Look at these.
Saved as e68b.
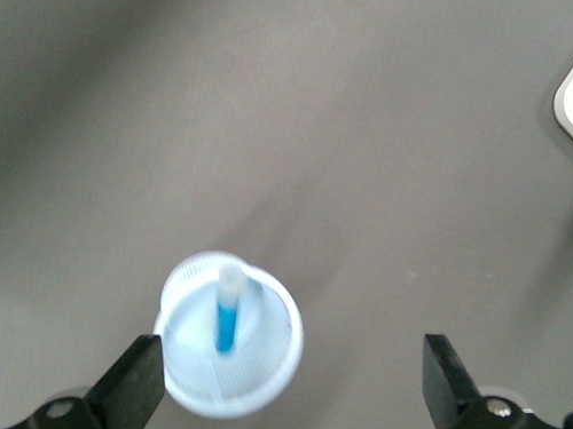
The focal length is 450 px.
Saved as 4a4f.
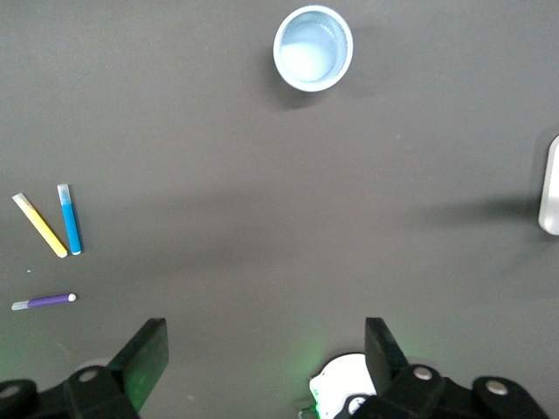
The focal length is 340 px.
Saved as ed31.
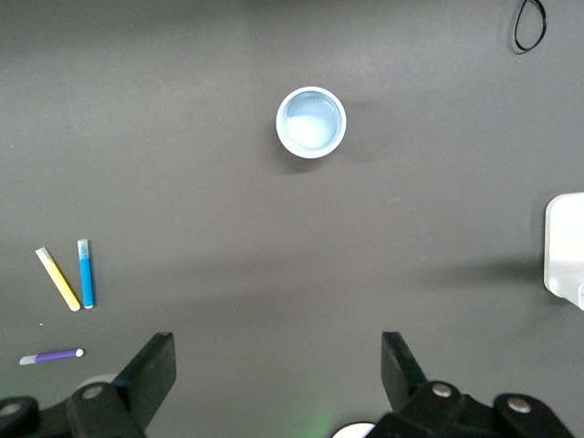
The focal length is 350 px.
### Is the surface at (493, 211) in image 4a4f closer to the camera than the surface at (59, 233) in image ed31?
Yes

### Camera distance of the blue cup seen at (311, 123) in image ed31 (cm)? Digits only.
54.7

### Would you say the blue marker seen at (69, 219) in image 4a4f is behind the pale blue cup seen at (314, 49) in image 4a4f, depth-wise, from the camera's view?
Yes

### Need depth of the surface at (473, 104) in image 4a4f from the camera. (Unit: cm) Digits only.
49.0

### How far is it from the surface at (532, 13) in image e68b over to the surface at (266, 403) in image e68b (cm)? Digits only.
46.3

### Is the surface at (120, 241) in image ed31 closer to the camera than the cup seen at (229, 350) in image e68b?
No

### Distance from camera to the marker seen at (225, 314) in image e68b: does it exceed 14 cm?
Yes

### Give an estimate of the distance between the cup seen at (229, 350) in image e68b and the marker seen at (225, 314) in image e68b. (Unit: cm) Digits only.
6.5

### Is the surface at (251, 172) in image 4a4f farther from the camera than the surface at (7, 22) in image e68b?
Yes

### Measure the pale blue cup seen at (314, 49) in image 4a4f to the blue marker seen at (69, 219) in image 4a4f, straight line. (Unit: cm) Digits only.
49.3

